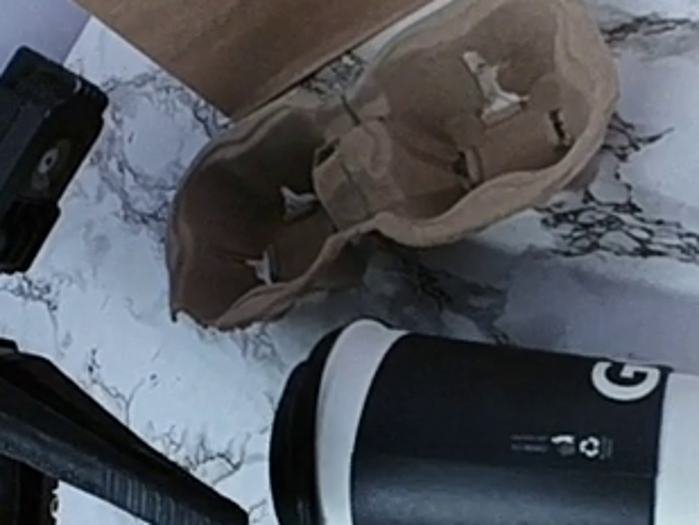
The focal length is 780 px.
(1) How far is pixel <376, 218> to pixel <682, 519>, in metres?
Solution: About 0.159 metres.
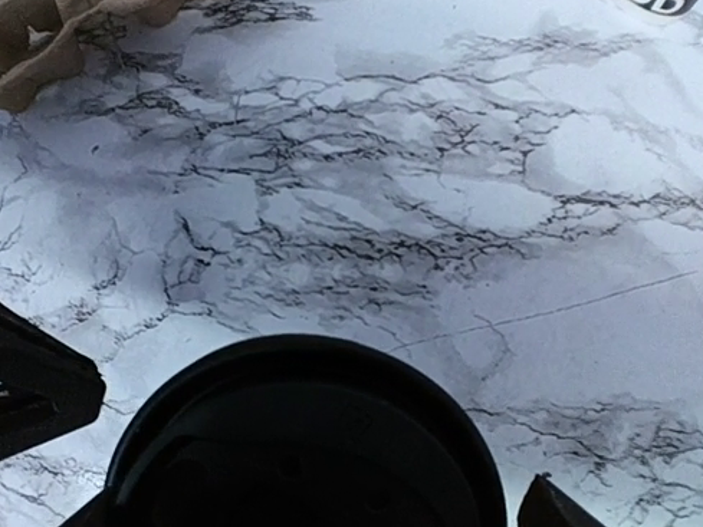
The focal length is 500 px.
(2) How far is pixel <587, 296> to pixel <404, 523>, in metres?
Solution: About 0.166 metres.
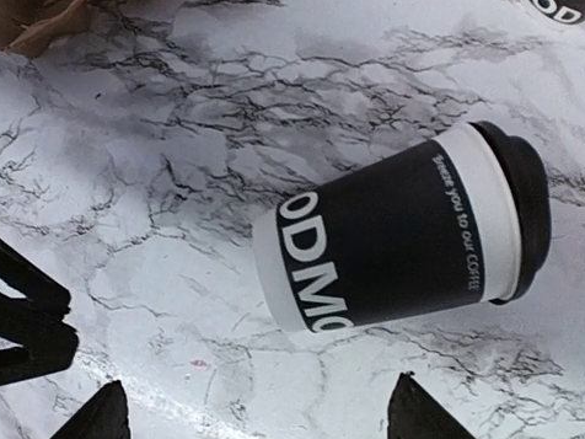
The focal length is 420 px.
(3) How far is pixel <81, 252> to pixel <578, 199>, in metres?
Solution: About 0.326 metres.
